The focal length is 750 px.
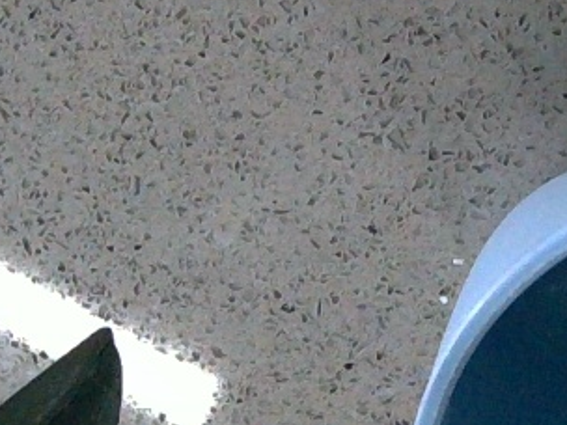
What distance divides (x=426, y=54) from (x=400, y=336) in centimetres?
7.1

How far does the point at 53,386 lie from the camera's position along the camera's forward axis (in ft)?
0.285

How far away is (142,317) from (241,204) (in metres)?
0.042

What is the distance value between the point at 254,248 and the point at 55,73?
0.229ft

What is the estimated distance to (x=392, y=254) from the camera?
18.7 centimetres

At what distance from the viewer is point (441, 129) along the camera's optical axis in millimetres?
180

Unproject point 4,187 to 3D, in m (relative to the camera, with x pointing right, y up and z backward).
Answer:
(-0.075, 0.007, -0.208)

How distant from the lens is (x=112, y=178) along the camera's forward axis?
200 millimetres

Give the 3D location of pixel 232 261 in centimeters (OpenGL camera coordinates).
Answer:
(-1.3, -1.3, -19.6)

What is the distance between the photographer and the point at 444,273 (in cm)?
18.4

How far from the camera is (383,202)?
0.185m

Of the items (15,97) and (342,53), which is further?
(15,97)

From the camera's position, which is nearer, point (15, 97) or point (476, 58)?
point (476, 58)

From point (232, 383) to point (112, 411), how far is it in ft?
0.340

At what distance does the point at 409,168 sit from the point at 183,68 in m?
0.063

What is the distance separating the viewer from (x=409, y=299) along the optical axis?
0.187m

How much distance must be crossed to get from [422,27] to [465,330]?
112 millimetres

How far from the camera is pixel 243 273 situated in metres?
0.196

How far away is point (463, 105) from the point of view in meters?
0.178

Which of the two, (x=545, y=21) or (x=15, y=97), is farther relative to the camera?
(x=15, y=97)

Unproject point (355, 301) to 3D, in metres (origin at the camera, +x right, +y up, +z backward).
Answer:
(0.019, -0.023, -0.190)
